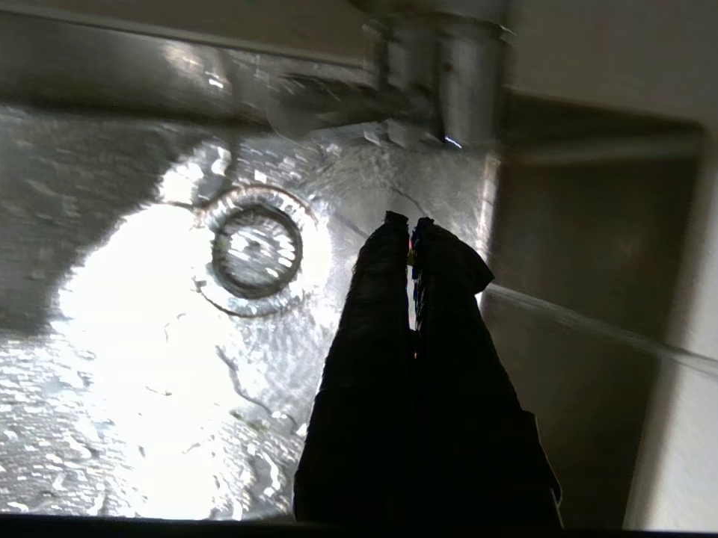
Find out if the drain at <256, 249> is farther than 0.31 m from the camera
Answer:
Yes.
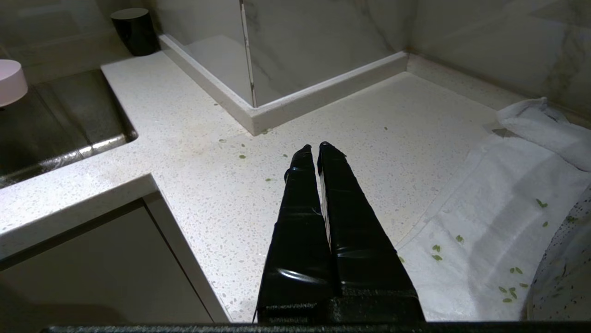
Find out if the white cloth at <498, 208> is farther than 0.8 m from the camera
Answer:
No.
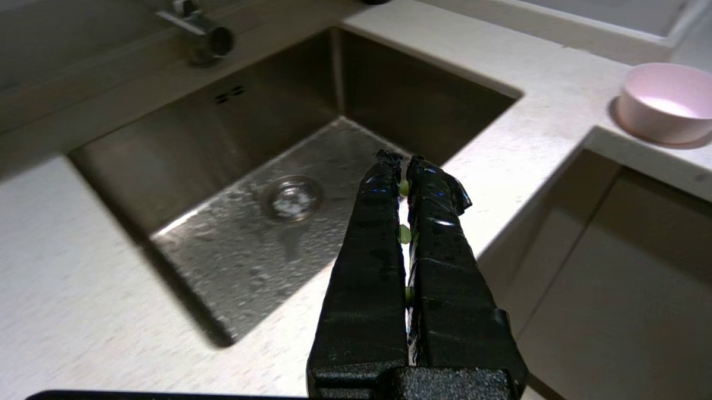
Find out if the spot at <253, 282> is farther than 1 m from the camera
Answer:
No.
